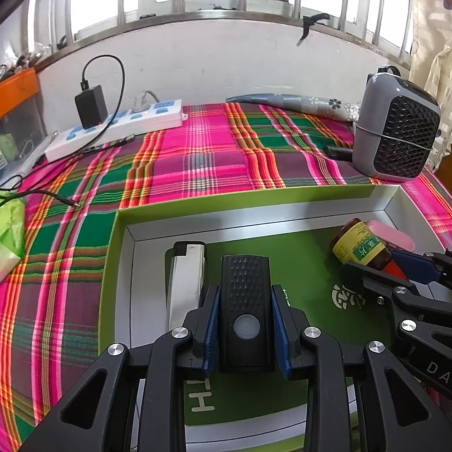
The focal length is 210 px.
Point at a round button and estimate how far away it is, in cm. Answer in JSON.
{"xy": [246, 325], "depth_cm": 9.8}
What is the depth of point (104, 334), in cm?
8.1
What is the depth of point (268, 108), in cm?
34.5
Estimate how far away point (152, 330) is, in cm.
11.2
